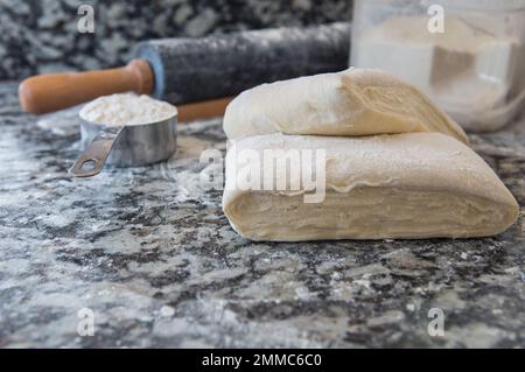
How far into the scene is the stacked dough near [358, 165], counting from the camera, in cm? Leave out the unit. 53.5
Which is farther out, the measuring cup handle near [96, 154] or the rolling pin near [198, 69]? rolling pin
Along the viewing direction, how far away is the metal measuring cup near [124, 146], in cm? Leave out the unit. 63.3
